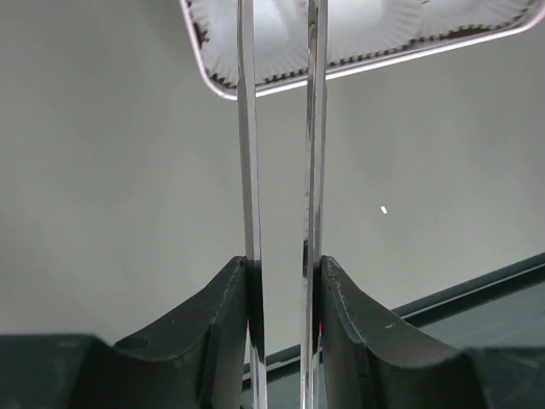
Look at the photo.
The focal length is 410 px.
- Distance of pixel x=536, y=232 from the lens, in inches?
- 14.2 inches
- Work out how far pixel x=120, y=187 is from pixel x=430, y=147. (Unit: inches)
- 8.8 inches
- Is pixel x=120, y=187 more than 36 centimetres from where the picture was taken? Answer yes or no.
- no
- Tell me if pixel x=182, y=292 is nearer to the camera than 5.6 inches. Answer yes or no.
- no
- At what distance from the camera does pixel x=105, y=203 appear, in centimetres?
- 28.9 centimetres
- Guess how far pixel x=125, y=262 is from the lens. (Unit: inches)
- 12.6 inches
